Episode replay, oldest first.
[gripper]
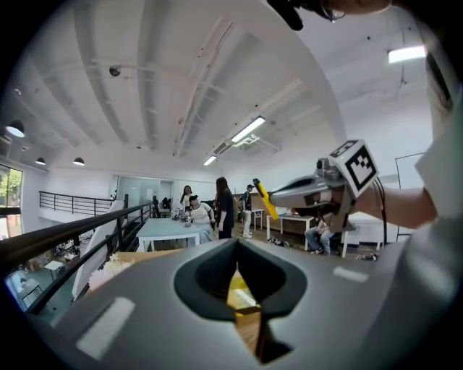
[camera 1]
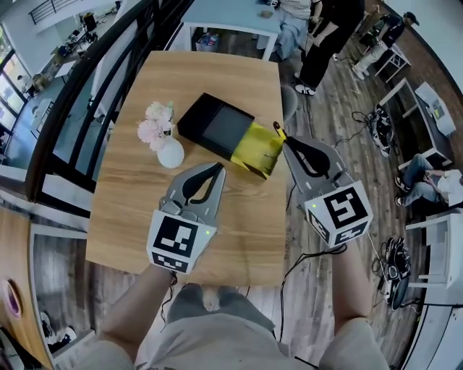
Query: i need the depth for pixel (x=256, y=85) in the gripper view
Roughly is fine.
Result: 1.9 meters
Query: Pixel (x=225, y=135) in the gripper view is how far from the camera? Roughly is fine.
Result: 3.8 meters
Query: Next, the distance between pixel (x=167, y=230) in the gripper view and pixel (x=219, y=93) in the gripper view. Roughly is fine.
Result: 3.0 meters
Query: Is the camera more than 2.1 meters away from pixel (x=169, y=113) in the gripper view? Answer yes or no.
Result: yes
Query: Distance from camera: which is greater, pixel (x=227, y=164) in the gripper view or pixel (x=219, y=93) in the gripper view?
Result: pixel (x=227, y=164) in the gripper view
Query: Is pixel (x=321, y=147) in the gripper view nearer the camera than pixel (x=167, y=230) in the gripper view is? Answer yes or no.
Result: no
